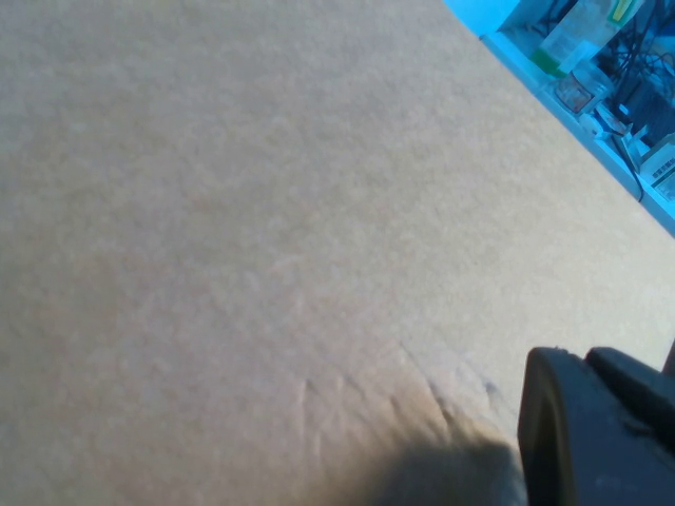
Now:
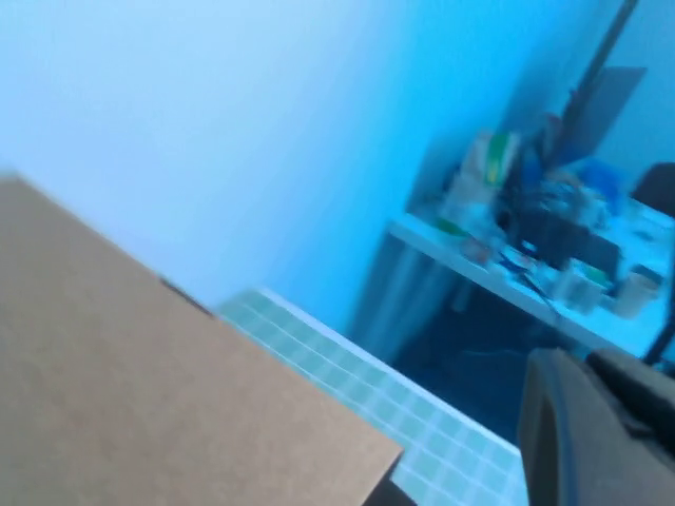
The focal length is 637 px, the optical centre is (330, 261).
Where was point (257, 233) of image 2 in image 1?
out of view
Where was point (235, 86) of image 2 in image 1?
out of view
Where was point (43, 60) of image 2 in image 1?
out of view
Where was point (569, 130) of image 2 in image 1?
out of view
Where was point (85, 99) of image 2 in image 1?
out of view
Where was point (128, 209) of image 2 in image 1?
out of view
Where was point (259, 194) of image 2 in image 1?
out of view
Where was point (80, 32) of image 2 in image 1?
out of view
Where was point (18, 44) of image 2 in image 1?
out of view
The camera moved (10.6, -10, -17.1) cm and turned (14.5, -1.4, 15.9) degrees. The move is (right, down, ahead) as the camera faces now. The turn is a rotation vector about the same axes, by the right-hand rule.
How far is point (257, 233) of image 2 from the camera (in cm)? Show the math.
In image 1: out of view, so can't triangulate
Depth ≈ 79.7 cm
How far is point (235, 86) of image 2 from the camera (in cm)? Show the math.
In image 1: out of view, so can't triangulate
Depth ≈ 62.4 cm
